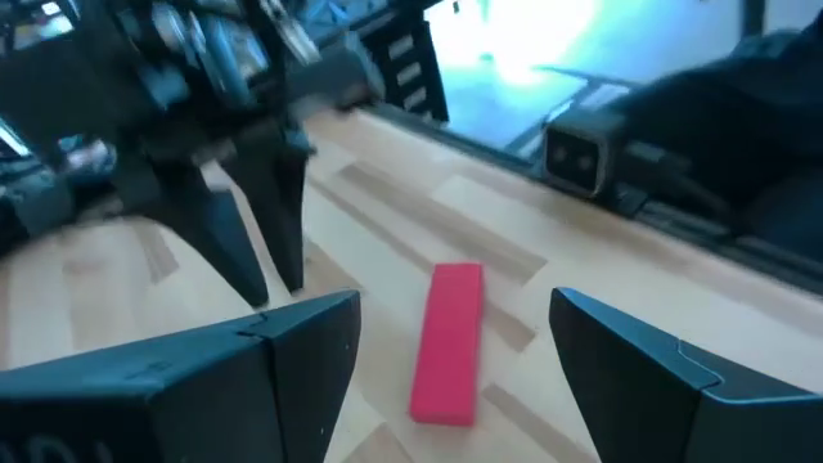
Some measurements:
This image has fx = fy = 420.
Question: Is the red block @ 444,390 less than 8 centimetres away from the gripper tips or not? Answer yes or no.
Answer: No.

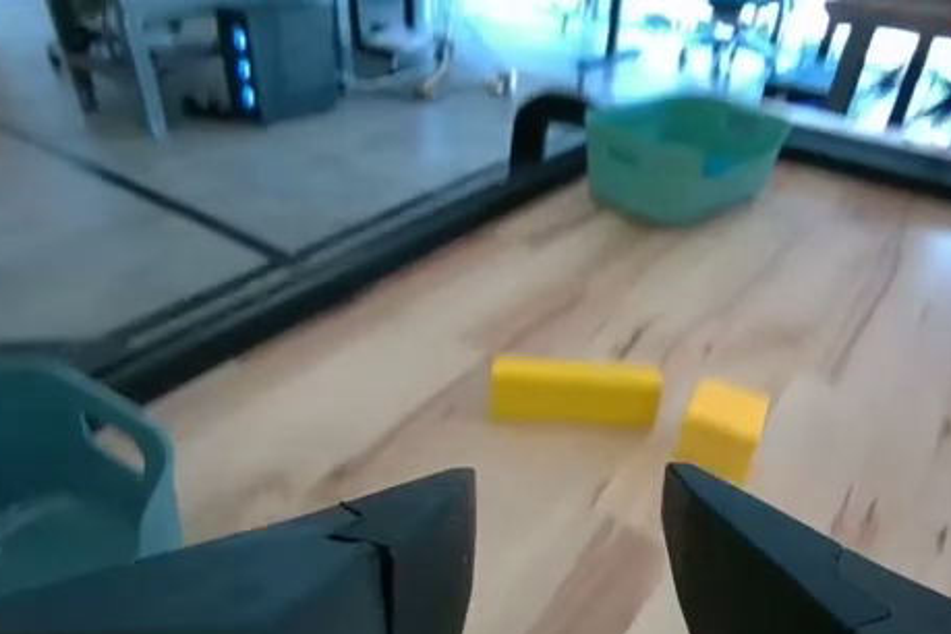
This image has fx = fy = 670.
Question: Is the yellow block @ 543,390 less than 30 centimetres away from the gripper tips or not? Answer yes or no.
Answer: Yes.

